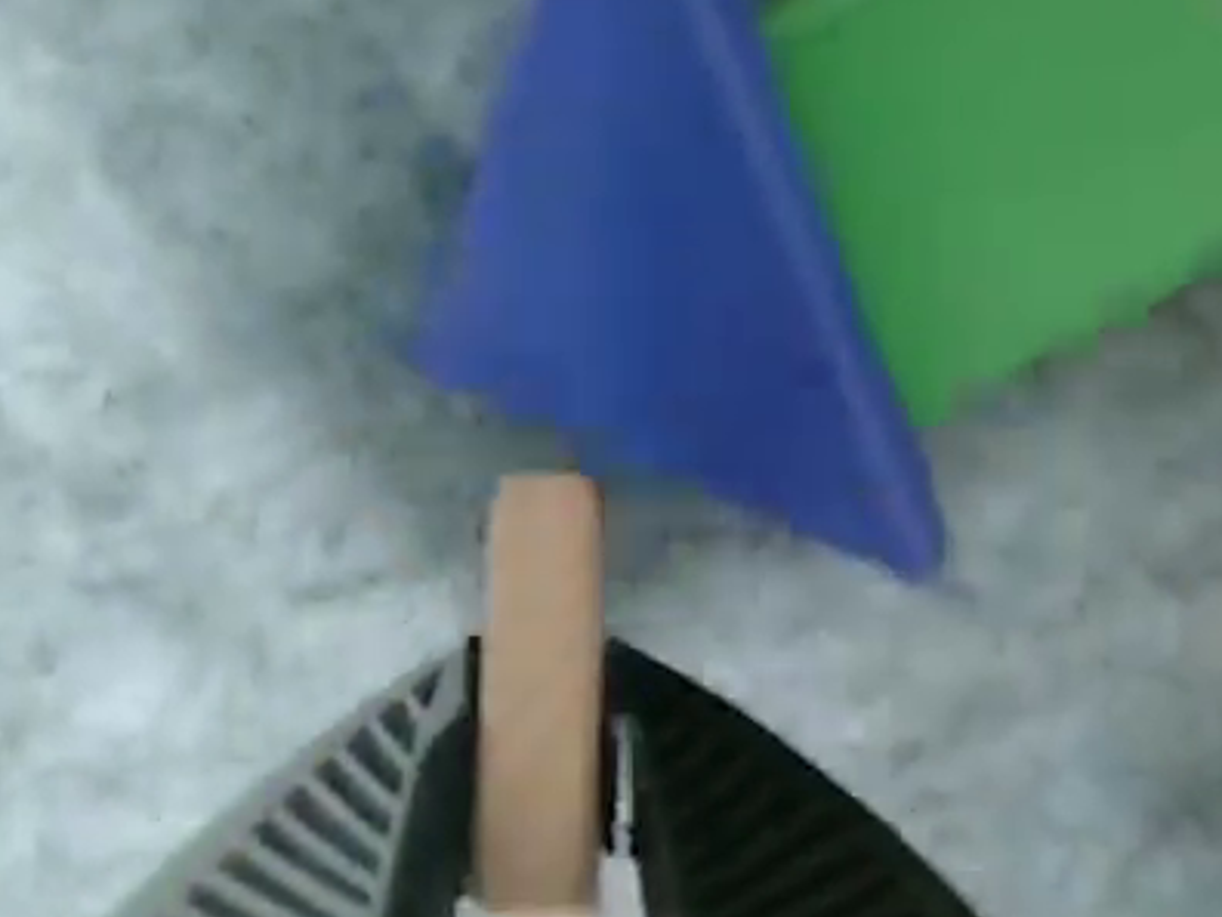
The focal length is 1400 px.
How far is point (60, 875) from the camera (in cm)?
14.8
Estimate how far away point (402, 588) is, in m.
0.13
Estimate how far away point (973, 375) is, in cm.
11.0
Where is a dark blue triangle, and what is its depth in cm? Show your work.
Pixel: (643, 294)
Endpoints: (424, 317), (804, 172)
Apparent size = √((804 - 424)² + (317 - 172)²) = 407 px
Physical size ≈ 3.2 cm
Distance from the camera = focal length · physical size / apparent size = 1400 · 3.2 / 407 = 11.0 cm
